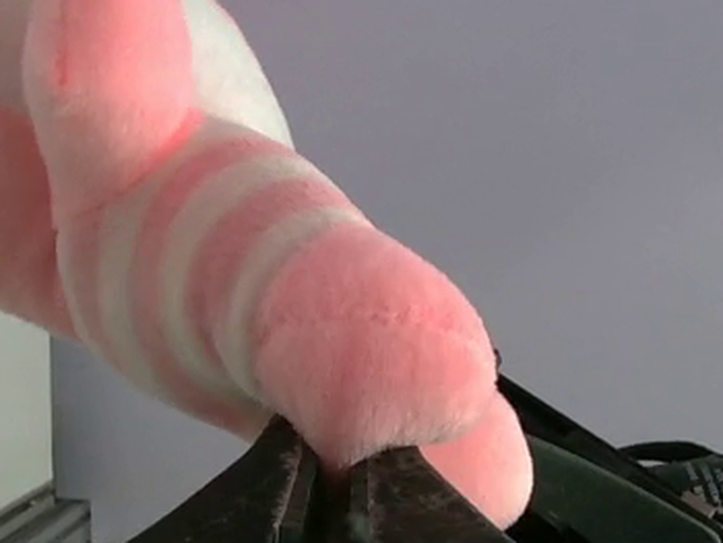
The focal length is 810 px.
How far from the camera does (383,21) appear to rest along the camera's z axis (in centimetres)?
68.2

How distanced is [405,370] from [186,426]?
0.619 m

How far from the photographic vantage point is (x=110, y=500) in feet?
2.302

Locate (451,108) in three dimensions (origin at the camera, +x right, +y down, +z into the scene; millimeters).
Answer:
(75, -134, 677)

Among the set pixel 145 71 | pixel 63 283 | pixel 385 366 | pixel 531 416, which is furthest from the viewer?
pixel 531 416

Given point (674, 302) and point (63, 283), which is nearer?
point (63, 283)

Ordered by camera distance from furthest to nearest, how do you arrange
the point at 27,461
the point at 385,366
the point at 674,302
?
the point at 674,302
the point at 27,461
the point at 385,366

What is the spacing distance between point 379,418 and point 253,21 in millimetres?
630

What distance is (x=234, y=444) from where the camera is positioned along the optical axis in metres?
0.693

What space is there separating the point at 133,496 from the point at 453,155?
40.3 centimetres

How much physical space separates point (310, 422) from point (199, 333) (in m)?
0.028

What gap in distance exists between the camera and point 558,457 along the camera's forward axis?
0.658ft

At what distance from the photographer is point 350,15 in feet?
2.245

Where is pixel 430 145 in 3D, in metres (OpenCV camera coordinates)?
(0.058, -0.104, 0.679)

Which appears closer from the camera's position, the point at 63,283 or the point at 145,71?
the point at 145,71

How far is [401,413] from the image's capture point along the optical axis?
109 millimetres

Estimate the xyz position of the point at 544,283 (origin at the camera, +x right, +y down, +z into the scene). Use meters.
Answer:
(0.152, 0.011, 0.669)

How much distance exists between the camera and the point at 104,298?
14.4 centimetres

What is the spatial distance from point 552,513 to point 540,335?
1.596ft

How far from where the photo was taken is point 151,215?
136mm

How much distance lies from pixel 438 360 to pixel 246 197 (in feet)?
0.138

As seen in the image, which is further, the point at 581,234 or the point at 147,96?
the point at 581,234

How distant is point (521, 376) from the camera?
2.208ft
